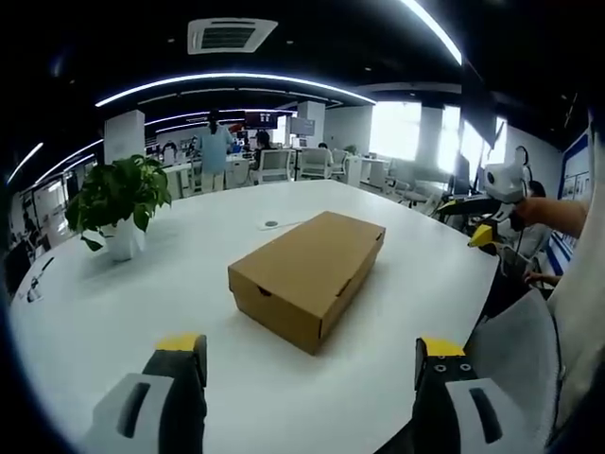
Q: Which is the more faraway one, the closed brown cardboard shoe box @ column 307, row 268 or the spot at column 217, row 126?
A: The spot at column 217, row 126
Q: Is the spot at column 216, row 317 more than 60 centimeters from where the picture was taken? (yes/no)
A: No
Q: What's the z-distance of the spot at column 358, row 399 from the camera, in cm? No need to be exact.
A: 19 centimeters
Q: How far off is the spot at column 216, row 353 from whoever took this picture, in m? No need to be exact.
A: 0.24 meters
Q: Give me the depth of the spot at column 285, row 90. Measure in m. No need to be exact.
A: 4.05 meters
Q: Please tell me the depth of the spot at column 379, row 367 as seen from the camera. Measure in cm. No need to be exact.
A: 23 centimeters
